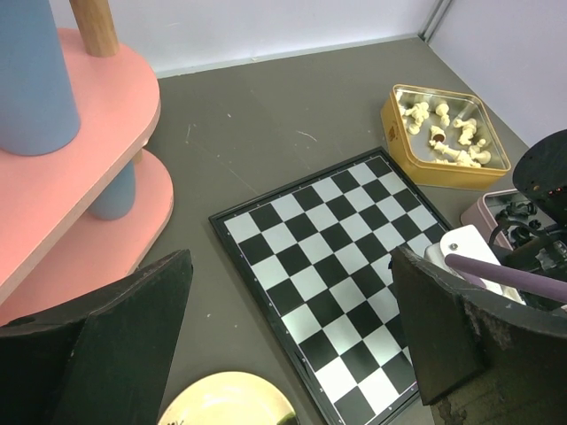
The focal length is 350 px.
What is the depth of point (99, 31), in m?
0.304
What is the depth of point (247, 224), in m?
0.461
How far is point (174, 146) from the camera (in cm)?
52.7
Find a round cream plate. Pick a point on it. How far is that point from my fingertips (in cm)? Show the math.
Where the fingertips would meet: pixel (290, 257), depth: about 14.9 cm
Round cream plate: pixel (227, 397), depth: about 36.2 cm
Forward = object depth - fingertip depth = 36.2 - 14.9 = 21.3 cm
Right of the fingertips: about -6.5 cm
Down from the fingertips: about 17.6 cm
Distance = sqrt(forward^2 + right^2 + down^2) = sqrt(21.3^2 + (-6.5)^2 + 17.6^2) = 28.4 cm
